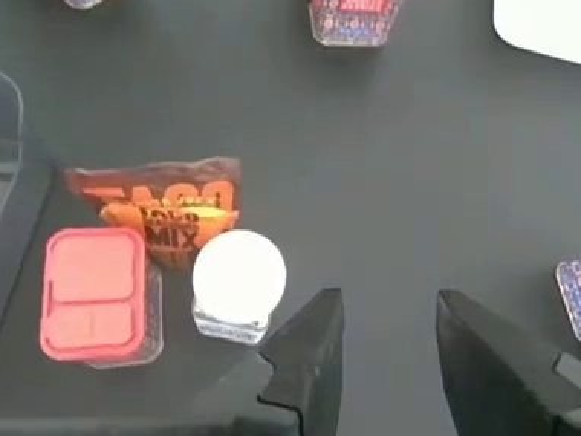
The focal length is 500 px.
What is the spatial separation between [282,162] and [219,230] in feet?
0.351

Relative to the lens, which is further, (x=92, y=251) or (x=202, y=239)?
(x=202, y=239)

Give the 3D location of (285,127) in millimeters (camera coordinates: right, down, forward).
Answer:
(-3, -72, 398)

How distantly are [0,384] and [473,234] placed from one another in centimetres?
34.0

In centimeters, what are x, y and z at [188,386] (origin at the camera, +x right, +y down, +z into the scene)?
(-6.4, 10.8, 32.6)

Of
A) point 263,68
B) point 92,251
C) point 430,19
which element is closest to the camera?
point 92,251

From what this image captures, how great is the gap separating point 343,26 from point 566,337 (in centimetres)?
30.8

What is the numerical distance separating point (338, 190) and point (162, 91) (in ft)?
0.511

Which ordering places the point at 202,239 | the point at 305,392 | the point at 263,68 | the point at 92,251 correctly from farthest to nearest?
1. the point at 263,68
2. the point at 202,239
3. the point at 92,251
4. the point at 305,392

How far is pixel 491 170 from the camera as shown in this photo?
41.0 cm

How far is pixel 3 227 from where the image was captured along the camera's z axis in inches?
11.73

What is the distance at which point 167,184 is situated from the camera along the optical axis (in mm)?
252

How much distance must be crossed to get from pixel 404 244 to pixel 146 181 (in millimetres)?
207

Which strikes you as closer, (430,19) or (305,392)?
(305,392)

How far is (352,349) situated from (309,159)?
0.486 feet

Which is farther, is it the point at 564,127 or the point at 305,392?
the point at 564,127

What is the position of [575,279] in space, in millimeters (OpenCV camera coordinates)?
(221, 47, 363)

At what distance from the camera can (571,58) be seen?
0.460 meters

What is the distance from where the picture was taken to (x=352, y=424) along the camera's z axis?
12.94 inches

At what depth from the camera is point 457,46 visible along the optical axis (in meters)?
0.451

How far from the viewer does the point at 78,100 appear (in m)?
0.384

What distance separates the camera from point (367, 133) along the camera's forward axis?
0.406 meters

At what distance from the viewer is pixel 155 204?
26.4 centimetres
